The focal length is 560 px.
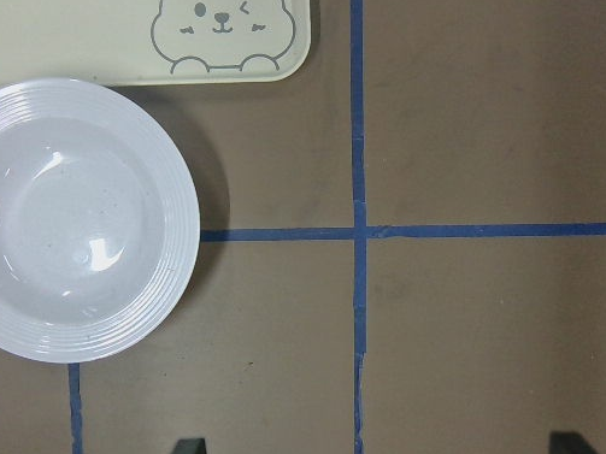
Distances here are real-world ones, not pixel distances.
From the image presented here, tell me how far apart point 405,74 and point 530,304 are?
8.54 inches

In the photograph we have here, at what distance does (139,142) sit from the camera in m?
0.442

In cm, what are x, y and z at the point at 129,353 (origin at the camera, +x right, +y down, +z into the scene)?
(-14.8, 10.9, 48.5)

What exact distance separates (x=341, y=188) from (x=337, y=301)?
0.095 m

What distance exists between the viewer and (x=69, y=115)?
0.447 m

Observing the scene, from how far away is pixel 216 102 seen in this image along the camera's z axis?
0.466 meters

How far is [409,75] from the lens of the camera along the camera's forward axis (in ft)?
1.491

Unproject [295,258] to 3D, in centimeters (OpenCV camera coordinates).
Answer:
(-0.6, 2.6, 47.0)

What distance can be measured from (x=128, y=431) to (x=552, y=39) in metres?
0.483

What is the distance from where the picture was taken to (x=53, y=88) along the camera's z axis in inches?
17.38

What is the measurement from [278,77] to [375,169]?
0.107 metres

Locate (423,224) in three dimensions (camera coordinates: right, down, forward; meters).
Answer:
(0.100, -0.002, 0.461)

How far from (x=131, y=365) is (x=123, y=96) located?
223 mm

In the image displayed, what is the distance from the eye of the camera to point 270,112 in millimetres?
464

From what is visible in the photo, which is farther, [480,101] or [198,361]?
[198,361]

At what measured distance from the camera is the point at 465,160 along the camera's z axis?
0.455 m

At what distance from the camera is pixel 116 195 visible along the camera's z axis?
1.550ft

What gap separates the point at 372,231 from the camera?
1.523ft

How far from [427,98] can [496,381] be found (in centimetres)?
24.4
